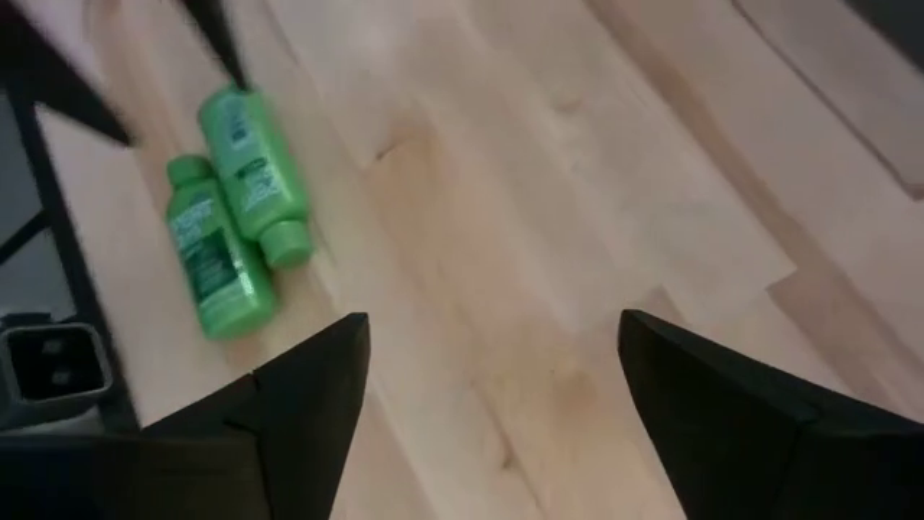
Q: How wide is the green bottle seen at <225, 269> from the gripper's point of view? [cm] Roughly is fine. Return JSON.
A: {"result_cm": 3}
